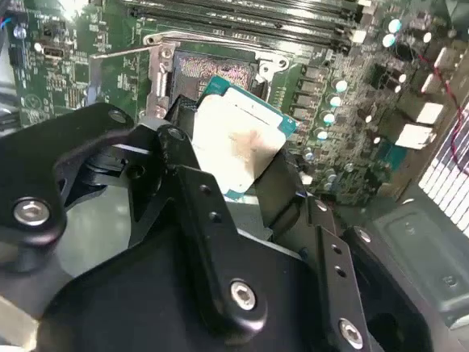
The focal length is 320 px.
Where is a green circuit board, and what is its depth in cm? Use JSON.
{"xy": [295, 33], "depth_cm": 21.9}
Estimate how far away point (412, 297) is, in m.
0.094
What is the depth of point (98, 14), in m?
0.213
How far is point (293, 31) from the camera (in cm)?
21.9
